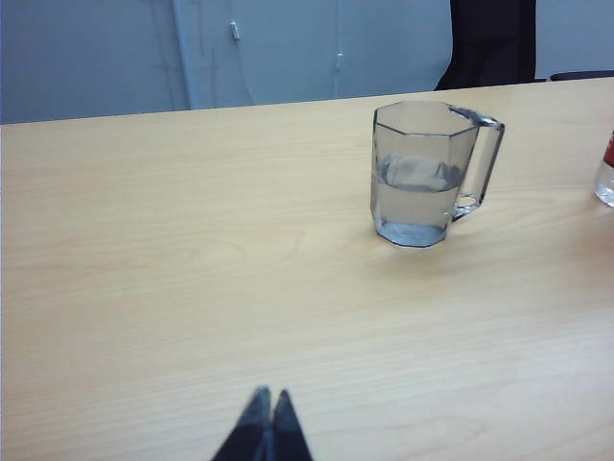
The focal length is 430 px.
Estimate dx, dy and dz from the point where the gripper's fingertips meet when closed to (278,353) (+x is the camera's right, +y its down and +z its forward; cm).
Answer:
(-1.4, 3.9, 18.1)

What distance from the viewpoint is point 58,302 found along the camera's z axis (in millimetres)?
317

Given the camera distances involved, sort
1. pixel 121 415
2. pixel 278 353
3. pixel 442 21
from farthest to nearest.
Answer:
pixel 442 21
pixel 278 353
pixel 121 415

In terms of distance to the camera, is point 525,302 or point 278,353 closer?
point 278,353

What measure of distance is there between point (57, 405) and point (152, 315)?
0.078 meters

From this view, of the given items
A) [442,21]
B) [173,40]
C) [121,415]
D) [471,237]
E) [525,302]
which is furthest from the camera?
[442,21]

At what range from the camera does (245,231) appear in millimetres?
391

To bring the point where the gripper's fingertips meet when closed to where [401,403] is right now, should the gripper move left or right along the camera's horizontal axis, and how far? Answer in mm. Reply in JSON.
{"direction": "right", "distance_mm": 58}

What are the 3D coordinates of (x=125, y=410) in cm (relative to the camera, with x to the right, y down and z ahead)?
(-10.6, 9.9, 24.3)

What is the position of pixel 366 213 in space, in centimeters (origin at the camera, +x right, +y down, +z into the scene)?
(5.0, -1.7, 41.6)

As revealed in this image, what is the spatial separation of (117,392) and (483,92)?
0.709m

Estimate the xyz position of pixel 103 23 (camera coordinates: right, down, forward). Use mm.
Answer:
(-760, -746, 1569)

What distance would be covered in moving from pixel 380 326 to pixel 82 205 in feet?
1.054

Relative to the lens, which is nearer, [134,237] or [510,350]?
[510,350]

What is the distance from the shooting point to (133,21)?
5.220ft

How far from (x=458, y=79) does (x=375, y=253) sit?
1402 mm

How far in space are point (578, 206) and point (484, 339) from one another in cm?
21.9

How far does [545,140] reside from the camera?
55.9cm

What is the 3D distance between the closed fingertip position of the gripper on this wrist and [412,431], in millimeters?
163

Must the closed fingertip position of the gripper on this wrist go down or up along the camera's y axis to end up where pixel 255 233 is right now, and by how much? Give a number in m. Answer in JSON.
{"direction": "up", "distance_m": 0.036}

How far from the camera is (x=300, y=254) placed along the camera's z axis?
36.2 cm

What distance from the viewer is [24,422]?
23.7cm

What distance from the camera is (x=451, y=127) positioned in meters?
0.352

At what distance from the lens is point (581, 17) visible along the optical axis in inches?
77.30

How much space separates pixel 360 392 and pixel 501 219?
9.25 inches

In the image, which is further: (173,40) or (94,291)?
(173,40)

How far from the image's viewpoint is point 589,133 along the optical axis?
581mm
